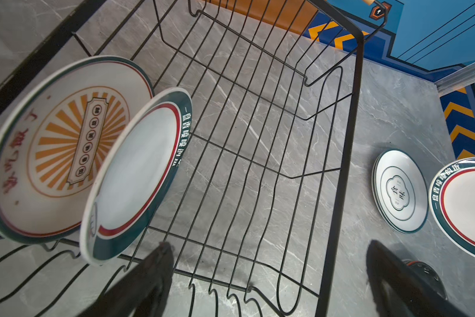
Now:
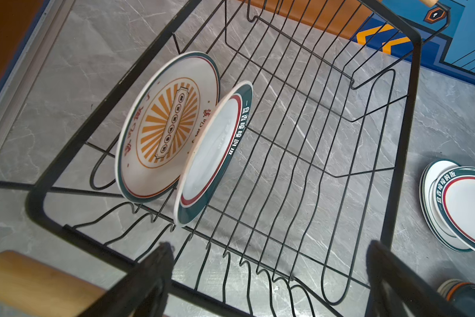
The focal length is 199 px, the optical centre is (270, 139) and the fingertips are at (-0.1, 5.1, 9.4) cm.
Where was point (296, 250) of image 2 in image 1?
[252, 259]
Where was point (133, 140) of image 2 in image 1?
[21, 171]
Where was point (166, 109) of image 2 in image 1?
[74, 126]
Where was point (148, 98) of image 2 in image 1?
[35, 117]
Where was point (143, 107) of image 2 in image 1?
[28, 130]
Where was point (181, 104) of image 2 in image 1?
[98, 117]
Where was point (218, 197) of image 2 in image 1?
[163, 214]
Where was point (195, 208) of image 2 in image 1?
[125, 237]
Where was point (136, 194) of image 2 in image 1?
[34, 233]
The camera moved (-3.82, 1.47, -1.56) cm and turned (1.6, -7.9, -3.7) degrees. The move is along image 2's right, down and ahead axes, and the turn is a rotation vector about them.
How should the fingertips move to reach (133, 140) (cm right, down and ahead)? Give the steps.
Match in image 1: (21, 171)
Lens distortion: small
Corrected for the turn = (21, 171) rotated by (-1.6, 7.9, 3.7) degrees = (79, 159)
Shift in x = 79 - 133 = -54 px
Pixels from centre = 79 - 270 = -191 px
Depth = (focal length · move right - pixels from centre · move ahead) / shift = (199 · (-3.82) - (-191) · (-1.56)) / (-54) = (-760.18 - 297.96) / (-54) = -1058.14 / (-54) = 19.6 cm
Right of the camera = (x - centre x) · depth / focal length = (133 - 270) · 19.6 / 199 = -13.5 cm
Down from the camera = (y - centre y) · depth / focal length = (140 - 139) · 19.6 / 199 = 0.1 cm
Offset = (right, down, depth) - fingertips = (-13.5, 0.1, 19.6) - (-0.1, 5.1, 9.4) = (-13.4, -5.0, 10.2) cm
Would the fingertips close on that exact spot? no
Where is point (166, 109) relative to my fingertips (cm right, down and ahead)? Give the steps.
Match in image 1: (74, 126)
Lens distortion: small
Corrected for the turn = (74, 126) rotated by (-1.6, 7.9, 3.7) degrees = (123, 122)
Shift in x = 123 - 166 = -43 px
Pixels from centre = 123 - 270 = -147 px
Depth = (focal length · move right - pixels from centre · move ahead) / shift = (199 · (-3.82) - (-147) · (-1.56)) / (-43) = (-760.18 - 229.32) / (-43) = -989.5 / (-43) = 23.0 cm
Right of the camera ≈ -12.0 cm
Down from the camera ≈ -3.2 cm
Offset = (right, down, depth) - fingertips = (-12.0, -3.2, 23.0) - (-0.1, 5.1, 9.4) = (-11.9, -8.3, 13.6) cm
Would the fingertips close on that exact spot? no
